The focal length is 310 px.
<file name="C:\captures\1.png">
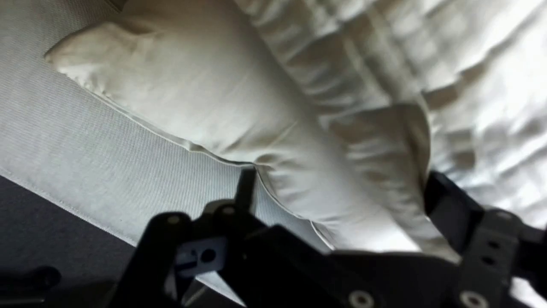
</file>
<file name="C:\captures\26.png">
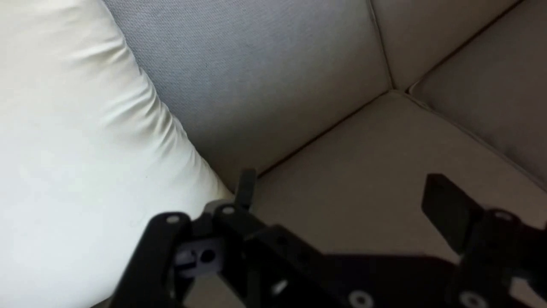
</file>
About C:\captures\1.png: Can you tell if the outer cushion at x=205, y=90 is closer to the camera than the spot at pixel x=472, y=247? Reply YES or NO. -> NO
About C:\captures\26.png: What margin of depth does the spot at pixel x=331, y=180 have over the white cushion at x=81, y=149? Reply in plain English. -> Depth difference is 6.0 inches.
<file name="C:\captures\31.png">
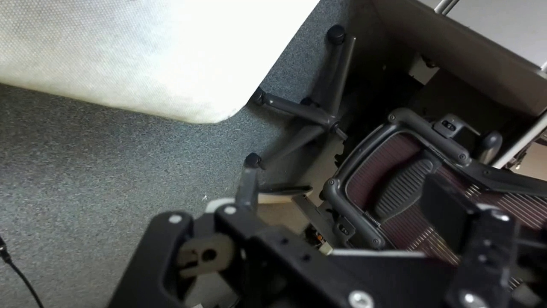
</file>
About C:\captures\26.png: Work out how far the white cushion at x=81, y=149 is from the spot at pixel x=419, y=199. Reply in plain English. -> approx 14.8 inches
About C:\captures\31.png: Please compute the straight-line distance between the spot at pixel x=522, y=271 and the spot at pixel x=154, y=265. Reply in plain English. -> Straight line: 5.0 inches.
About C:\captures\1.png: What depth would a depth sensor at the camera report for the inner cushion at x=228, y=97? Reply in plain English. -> 8.1 inches from the camera.
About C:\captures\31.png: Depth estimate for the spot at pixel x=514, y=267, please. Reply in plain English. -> It's 3.5 inches away.
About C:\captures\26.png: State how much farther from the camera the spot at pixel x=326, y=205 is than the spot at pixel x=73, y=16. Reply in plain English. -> Approximately 6.8 inches.
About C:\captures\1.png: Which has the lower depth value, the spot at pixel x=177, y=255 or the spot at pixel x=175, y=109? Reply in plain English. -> The spot at pixel x=177, y=255 is in front.
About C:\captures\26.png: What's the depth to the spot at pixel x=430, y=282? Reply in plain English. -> The camera is 3.3 inches from the spot at pixel x=430, y=282.
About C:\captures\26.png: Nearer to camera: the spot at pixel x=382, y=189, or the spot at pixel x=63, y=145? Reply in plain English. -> The closer one is the spot at pixel x=63, y=145.
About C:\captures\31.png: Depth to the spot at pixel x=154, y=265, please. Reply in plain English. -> 3.4 inches, roughly.
